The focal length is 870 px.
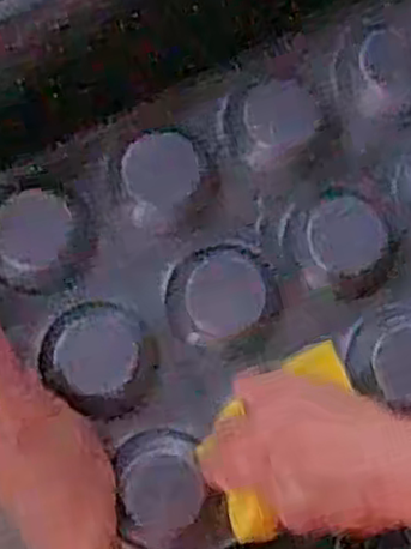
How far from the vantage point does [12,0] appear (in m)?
0.51

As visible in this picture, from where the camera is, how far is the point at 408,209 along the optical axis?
21.21 inches

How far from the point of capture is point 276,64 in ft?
1.79

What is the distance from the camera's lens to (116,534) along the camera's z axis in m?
0.48

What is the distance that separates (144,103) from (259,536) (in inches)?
10.30

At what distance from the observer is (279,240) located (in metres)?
0.53

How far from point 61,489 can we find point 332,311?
191mm

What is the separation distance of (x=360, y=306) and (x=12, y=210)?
0.22 m

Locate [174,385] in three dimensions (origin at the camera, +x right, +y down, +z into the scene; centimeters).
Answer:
(-1.8, 6.6, 51.6)

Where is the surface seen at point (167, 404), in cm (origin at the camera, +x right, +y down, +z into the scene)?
(-2.2, 7.7, 51.2)

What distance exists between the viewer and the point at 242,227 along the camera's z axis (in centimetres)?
53.4

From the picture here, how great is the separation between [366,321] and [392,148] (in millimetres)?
111

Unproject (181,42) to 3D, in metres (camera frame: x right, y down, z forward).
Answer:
(-0.014, -0.141, 0.536)

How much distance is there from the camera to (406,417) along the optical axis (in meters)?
0.41

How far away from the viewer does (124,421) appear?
0.51m

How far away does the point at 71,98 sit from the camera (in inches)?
20.71

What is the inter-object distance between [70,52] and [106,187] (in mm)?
82

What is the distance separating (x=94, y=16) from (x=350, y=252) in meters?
0.21
